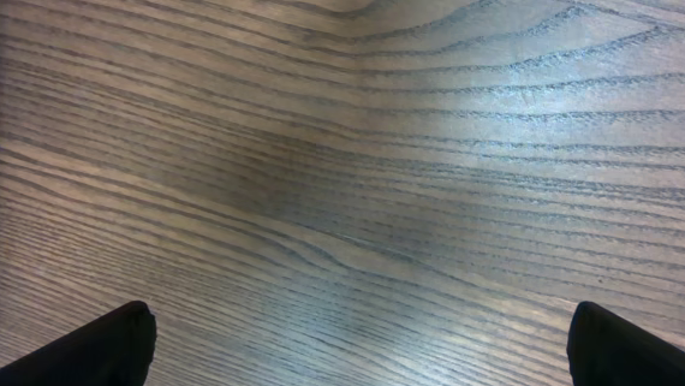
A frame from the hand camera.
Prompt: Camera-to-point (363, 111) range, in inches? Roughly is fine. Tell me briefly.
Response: The camera's distance to point (363, 111) comes out to 7 inches.

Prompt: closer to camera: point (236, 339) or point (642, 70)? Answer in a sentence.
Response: Looking at point (236, 339) and point (642, 70), the camera sits closer to point (642, 70).

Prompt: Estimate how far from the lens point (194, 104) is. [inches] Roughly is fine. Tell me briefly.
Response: The distance from the camera to point (194, 104) is 7 inches.

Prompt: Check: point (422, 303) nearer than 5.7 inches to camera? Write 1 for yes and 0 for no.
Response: 0

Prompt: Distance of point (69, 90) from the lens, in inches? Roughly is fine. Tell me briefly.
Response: Point (69, 90) appears at a camera distance of 8 inches.

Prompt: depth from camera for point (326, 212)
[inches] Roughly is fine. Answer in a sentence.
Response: From the viewpoint of this photo, point (326, 212) is 7 inches away.

